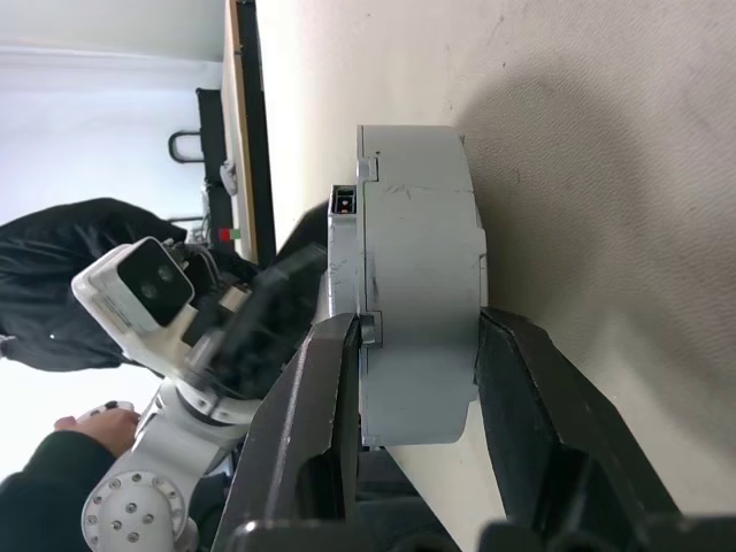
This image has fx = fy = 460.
Tell me the distance from the viewpoint to the point at (414, 21). Round it.

19 cm

Which is nearer to us in this shot, the point at (423, 270) or the point at (513, 64)?

the point at (423, 270)

How long would a straight line from the point at (513, 64) to the point at (641, 174) be? Round it.

5 cm

Which of these two is further from the camera: the point at (562, 444), the point at (380, 158)?

the point at (380, 158)

Camera-to-point at (641, 174) range? Round it.

9 cm

Distance from the point at (188, 437) to the point at (380, 158)? Round it.

23 cm

what is distance of the point at (188, 437) to the camera
Round it.

27 cm

